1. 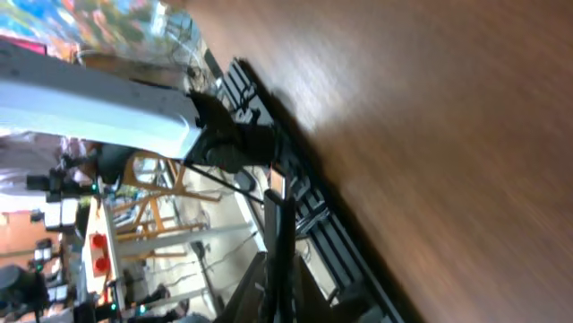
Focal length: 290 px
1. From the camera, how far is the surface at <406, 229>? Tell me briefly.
The surface at <406, 229> sits 31.2cm from the camera.
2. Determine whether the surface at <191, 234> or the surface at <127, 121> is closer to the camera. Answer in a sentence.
Of the two, the surface at <191, 234> and the surface at <127, 121>, the one nearest the camera is the surface at <127, 121>.
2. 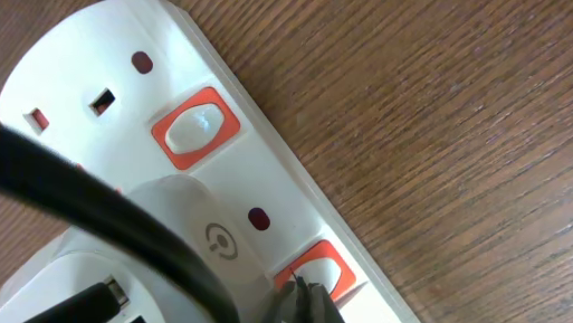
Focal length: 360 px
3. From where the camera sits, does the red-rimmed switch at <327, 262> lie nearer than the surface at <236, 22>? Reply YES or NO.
YES.
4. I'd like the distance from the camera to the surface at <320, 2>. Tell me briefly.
The surface at <320, 2> sits 11.3cm from the camera.
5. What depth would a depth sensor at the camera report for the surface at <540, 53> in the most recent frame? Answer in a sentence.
Seen from the camera, the surface at <540, 53> in the most recent frame lies at a depth of 9.7cm.
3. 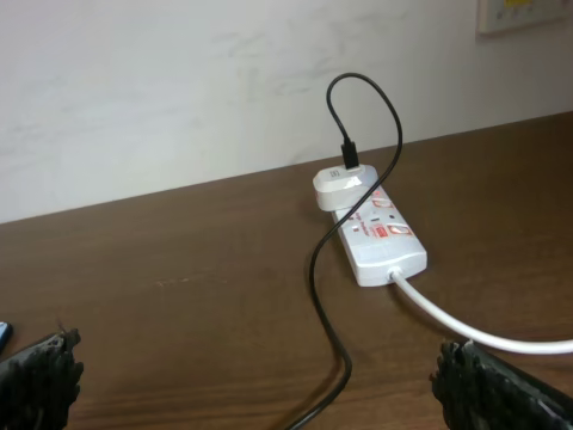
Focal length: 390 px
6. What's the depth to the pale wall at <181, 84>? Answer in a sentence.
The z-distance from the camera to the pale wall at <181, 84> is 54.7cm.
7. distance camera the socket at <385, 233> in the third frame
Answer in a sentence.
From the lens, the socket at <385, 233> in the third frame is about 37.8cm away.
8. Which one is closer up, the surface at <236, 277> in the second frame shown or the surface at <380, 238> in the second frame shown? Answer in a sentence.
Between the surface at <236, 277> in the second frame shown and the surface at <380, 238> in the second frame shown, the one more in the foreground is the surface at <236, 277> in the second frame shown.
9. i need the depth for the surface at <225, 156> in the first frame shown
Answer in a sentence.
The range from the camera to the surface at <225, 156> in the first frame shown is 35.6cm.
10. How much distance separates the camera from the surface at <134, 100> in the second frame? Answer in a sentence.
The z-distance from the camera to the surface at <134, 100> in the second frame is 10.5cm.
